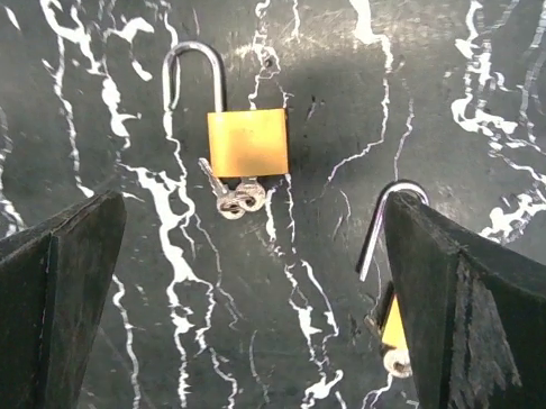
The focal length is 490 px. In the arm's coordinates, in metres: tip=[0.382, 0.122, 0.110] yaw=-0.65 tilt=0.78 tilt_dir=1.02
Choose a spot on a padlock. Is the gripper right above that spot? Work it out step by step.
Padlock: at (245, 133)
Where the gripper would land: (275, 165)
Offset right in the picture ~ -0.013 m
Offset up in the picture ~ 0.015 m
Picture right, in the arm's axes = (cos(yaw), sin(yaw)) = (cos(-0.65), sin(-0.65)) = (0.796, -0.605)
Picture up, in the arm's axes = (-sin(yaw), cos(yaw)) = (0.605, 0.796)
Move = offset right * picture right + offset up * picture up = -0.013 * (0.796, -0.605) + 0.015 * (0.605, 0.796) = (-0.001, 0.020) m
Target = tip + move = (0.382, 0.122) + (-0.001, 0.020) = (0.381, 0.142) m
Distance to move = sqrt((-0.001)**2 + 0.020**2) = 0.02002 m
Lined up (within 0.02 m)? 0.02002 >= 0.02, so no
